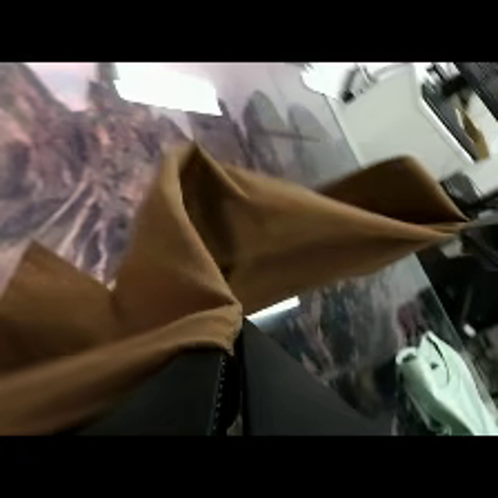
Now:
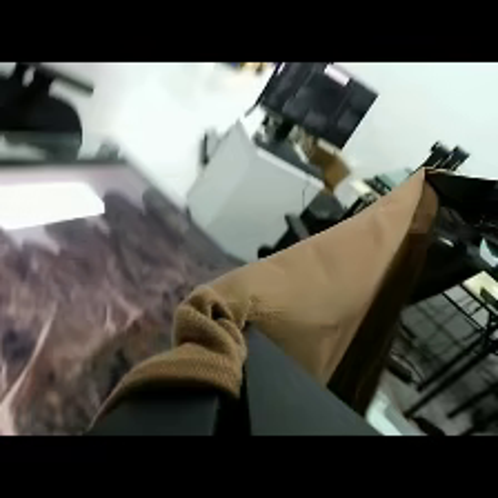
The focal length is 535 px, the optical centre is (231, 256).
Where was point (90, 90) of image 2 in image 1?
out of view
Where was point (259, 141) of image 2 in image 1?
[426, 89]
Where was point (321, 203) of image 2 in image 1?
[458, 180]
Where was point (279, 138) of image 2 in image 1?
[442, 95]
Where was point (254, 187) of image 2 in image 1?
[400, 139]
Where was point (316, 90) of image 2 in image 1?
out of view
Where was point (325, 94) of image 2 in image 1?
out of view
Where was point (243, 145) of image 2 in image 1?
[405, 90]
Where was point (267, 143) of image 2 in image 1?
[431, 96]
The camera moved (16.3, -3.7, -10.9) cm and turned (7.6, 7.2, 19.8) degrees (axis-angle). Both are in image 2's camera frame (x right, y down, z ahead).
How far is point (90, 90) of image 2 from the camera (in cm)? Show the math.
Same point in image 1: out of view, so can't triangulate
Estimated depth ≈ 177.2 cm
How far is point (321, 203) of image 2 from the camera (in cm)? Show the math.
Same point in image 1: (458, 180)
Lens distortion: small
Without the rotation = (458, 180) rotated by (-7.6, -7.2, -19.8) degrees = (356, 195)
Disparity in x = 356 - 321 = 35 px
Pixels from centre = 356 - 231 = 125 px
Depth = (focal length · move right - pixels from centre · move ahead) / disparity = (535 · 16.3 - 125 · (-10.9)) / 35 = (8720.5 - (-1362.5)) / 35 = 10083 / 35 = 288.1 cm
